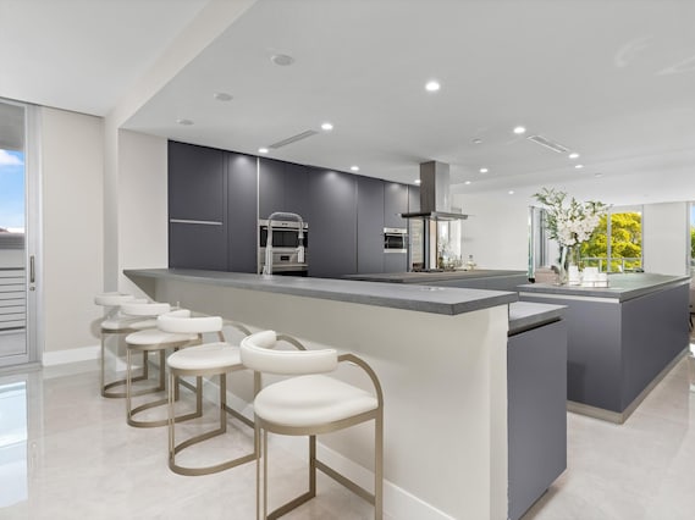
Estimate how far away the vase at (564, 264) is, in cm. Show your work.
Edges: (566, 245), (562, 283)
True size ≈ 31.9 cm
Size in pixels = √((566 − 562)² + (283 − 245)²) = 38 px
Focal length ≈ 400 px
Depth = focal length × true size / size in pixels = 400 × 31.9 / 38 = 335.8 cm
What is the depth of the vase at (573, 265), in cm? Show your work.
Edges: (572, 246), (573, 284)
True size ≈ 31.8 cm
Size in pixels = √((573 − 572)² + (284 − 246)²) = 38 px
Depth = focal length × true size / size in pixels = 400 × 31.8 / 38 = 334.7 cm
